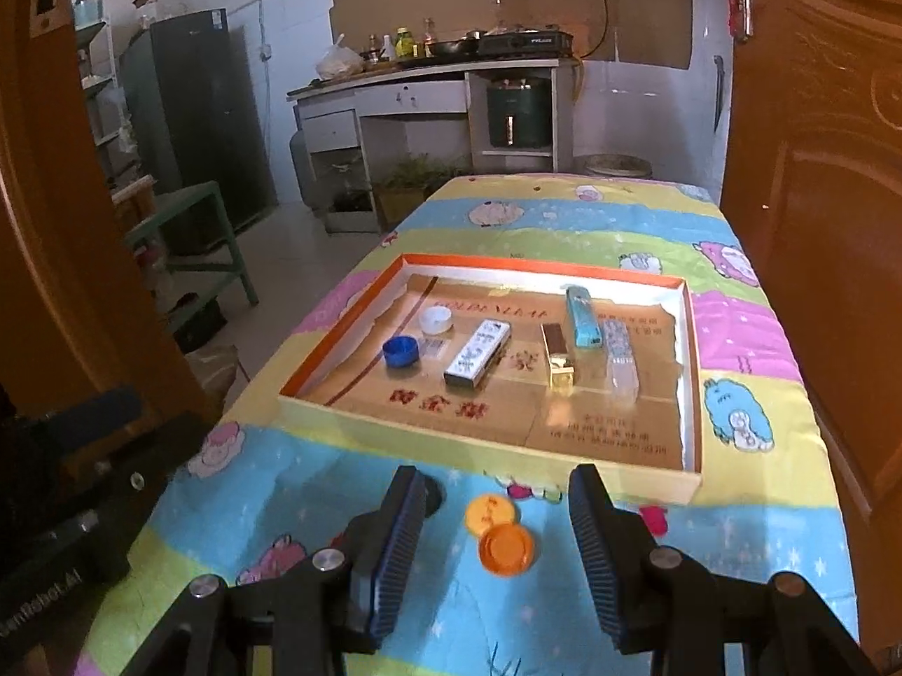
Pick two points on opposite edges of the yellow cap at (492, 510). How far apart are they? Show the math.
Real size ≈ 3.0 cm
Edges: (465, 523), (511, 501)
Size in pixels = √((511 - 465)² + (523 - 501)²) = 51 px
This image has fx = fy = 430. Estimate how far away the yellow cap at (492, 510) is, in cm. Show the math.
Distance = focal length · real size / size in pixels = 430 · 3.0 / 51 = 25.3 cm
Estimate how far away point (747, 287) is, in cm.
43.3
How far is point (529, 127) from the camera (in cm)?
149.7
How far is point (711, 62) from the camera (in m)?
1.379
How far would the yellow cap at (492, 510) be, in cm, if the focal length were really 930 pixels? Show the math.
Distance = focal length · real size / size in pixels = 930 · 3.0 / 51 = 54.7 cm
